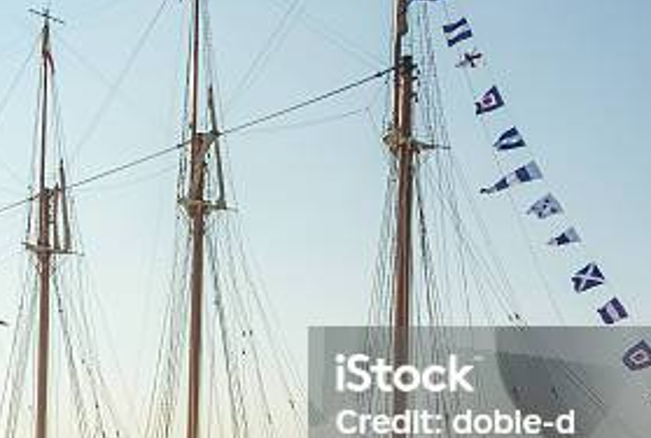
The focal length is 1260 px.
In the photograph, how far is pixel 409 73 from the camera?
55.5 m

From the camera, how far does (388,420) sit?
52051 mm

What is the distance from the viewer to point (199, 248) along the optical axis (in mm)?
61064

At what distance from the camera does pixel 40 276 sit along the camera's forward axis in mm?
74491

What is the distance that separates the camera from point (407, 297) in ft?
173
